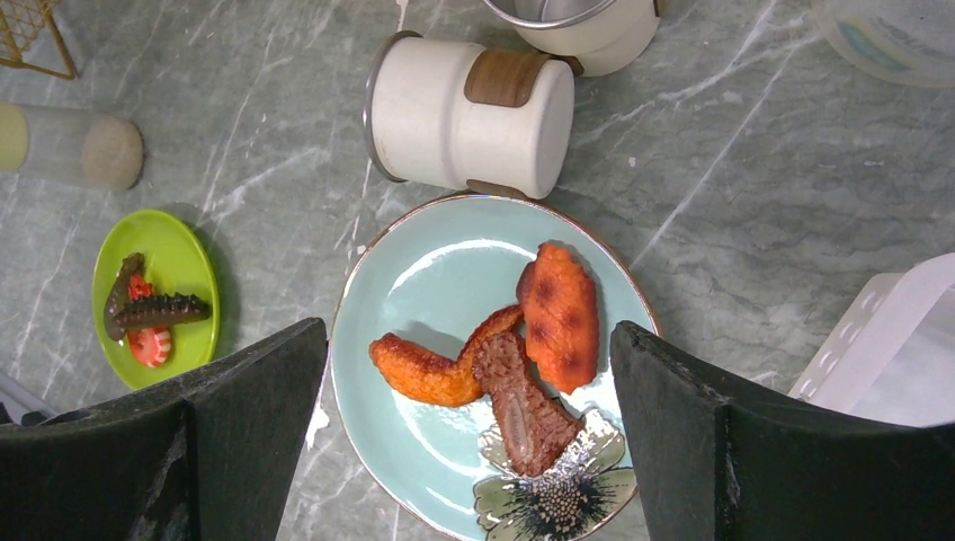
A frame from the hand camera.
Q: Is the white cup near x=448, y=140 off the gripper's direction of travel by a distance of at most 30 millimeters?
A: yes
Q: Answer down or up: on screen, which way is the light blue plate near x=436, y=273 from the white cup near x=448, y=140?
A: down
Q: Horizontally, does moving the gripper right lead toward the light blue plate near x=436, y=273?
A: no
